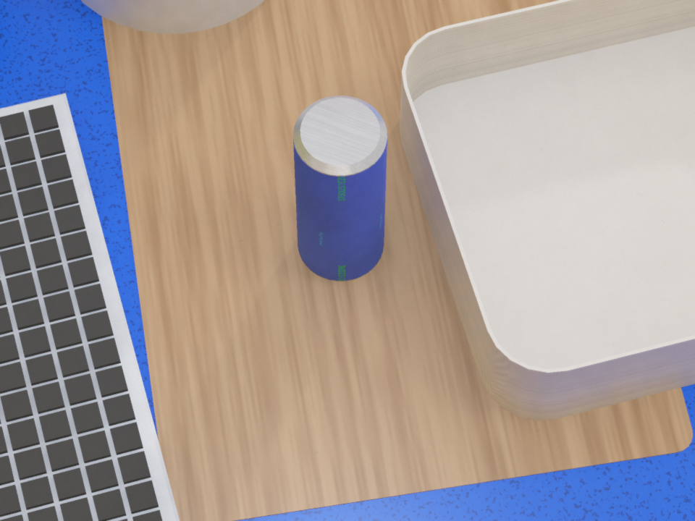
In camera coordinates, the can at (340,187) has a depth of 3.9ft.
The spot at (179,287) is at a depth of 4.3ft.
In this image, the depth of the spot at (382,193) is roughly 4.1ft.
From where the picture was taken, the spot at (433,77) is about 4.4ft away.
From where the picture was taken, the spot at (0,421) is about 4.1ft away.
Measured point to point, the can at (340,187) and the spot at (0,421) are 0.8ft apart.
